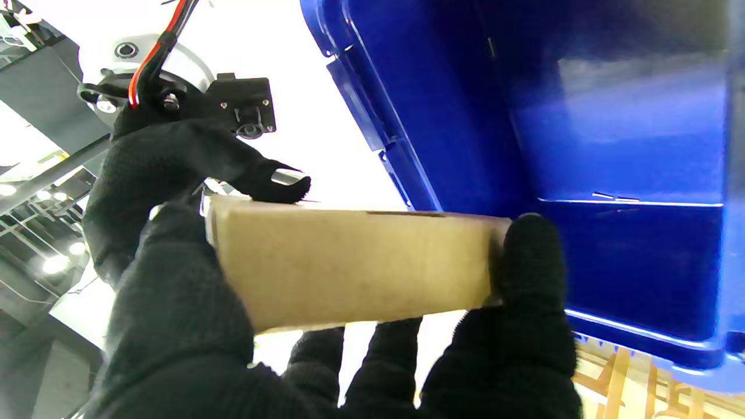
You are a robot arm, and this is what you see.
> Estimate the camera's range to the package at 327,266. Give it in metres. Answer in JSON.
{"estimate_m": 0.090}
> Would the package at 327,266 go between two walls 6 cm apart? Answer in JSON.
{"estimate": true}
